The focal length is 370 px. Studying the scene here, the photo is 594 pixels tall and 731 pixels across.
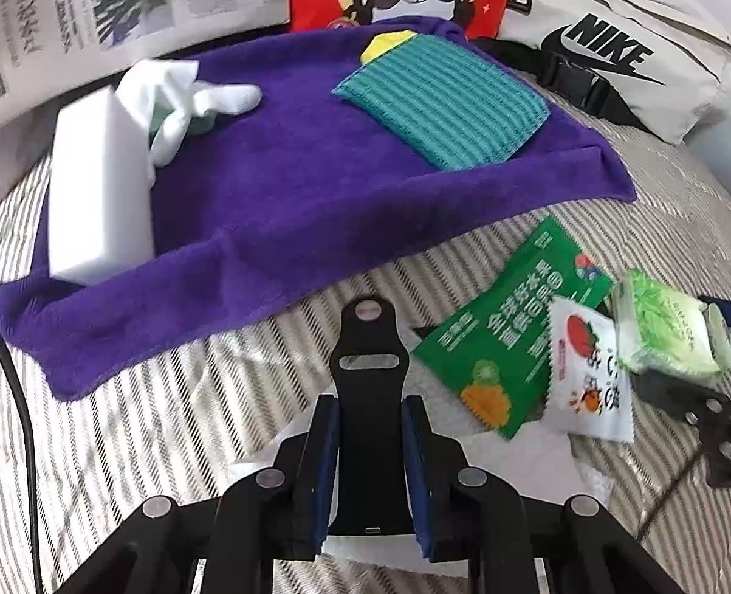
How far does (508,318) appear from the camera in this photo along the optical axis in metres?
0.16

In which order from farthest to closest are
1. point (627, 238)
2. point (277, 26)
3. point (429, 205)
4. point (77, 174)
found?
point (277, 26), point (627, 238), point (429, 205), point (77, 174)

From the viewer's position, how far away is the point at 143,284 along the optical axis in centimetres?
12.4

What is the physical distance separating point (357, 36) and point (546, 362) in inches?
11.46

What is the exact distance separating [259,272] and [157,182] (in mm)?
121

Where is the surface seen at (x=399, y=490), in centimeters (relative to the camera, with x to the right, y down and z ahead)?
(1.0, 5.9, 10.2)

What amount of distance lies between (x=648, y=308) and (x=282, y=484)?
0.608 feet

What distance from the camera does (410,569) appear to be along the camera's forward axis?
105 mm

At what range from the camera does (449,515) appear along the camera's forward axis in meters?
0.07

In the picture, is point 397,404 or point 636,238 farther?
point 636,238

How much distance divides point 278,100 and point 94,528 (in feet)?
0.93

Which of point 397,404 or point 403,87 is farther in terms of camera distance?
point 403,87

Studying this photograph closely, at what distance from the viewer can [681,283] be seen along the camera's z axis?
194mm

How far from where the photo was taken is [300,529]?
0.210 feet

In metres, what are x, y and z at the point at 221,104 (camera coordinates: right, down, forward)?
(-0.092, -0.124, 0.205)

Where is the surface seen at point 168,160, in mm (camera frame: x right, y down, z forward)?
(-121, -85, 196)

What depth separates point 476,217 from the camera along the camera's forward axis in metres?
0.18

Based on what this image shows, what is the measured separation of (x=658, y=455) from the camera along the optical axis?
0.13 metres

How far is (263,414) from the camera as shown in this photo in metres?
0.14

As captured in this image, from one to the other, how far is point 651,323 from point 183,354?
22.4 cm

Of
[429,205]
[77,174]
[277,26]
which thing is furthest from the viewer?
[277,26]

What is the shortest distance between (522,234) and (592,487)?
0.14 metres

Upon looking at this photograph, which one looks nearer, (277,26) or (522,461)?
(522,461)
